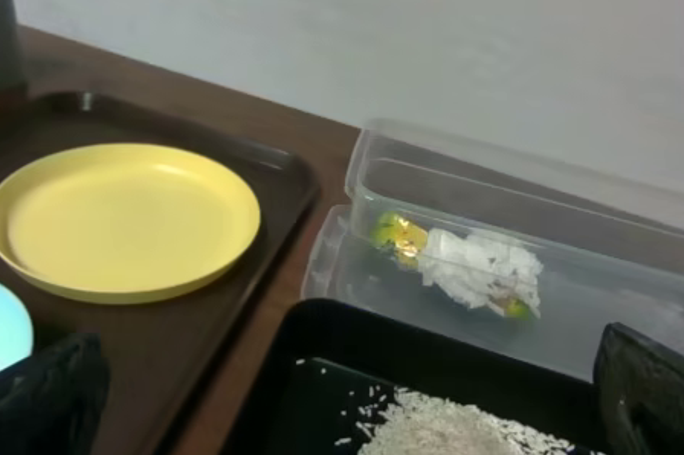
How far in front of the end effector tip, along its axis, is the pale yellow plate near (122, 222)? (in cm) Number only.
25.5

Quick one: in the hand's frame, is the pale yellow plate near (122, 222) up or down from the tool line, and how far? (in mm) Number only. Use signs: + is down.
105

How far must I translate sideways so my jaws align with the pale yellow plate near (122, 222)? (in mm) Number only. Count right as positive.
-166

